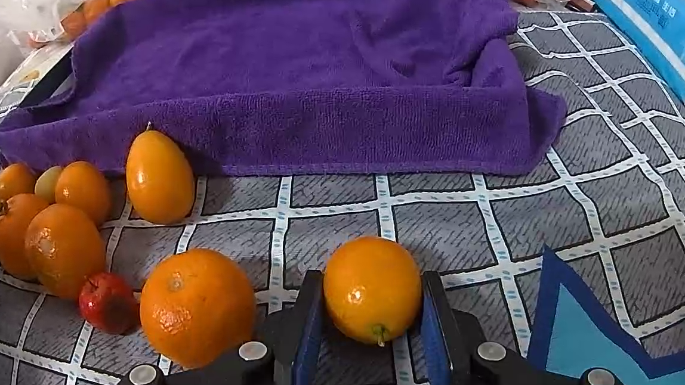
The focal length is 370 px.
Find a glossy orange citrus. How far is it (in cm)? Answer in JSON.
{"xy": [373, 297], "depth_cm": 9.8}
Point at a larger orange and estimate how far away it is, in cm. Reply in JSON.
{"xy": [197, 306], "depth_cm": 9.4}
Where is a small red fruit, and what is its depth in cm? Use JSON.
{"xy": [107, 303], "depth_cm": 10.5}
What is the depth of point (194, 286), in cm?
9.7
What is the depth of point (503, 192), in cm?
15.1
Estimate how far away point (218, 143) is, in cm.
15.1
